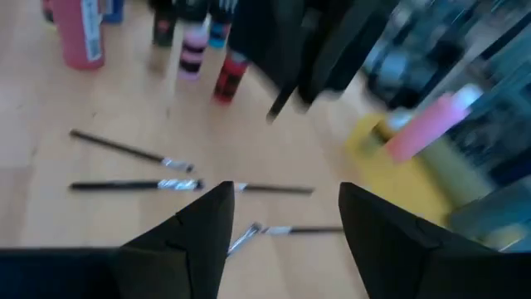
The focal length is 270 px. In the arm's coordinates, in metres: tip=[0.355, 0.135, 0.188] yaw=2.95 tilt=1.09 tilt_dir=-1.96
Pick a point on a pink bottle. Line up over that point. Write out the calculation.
Pink bottle: pixel (76, 12)
Spot straight below the gripper: (201, 295)
Offset right in the picture: about -0.197 m
Offset up in the picture: about 0.255 m
Picture right, in the arm's axes = (cos(yaw), sin(yaw)) = (cos(2.95), sin(2.95)) = (-0.982, 0.190)
Picture up, in the arm's axes = (-sin(yaw), cos(yaw)) = (-0.190, -0.982)
Move = offset right * picture right + offset up * picture up = -0.197 * (-0.982, 0.190) + 0.255 * (-0.190, -0.982) = (0.145, -0.288) m
Target = tip + move = (0.355, 0.135) + (0.145, -0.288) = (0.500, -0.153) m
Length of the move = sqrt(0.145^2 + (-0.288)^2) = 0.322 m
Lined up already (within 0.02 m)? 0.322 >= 0.02, so no
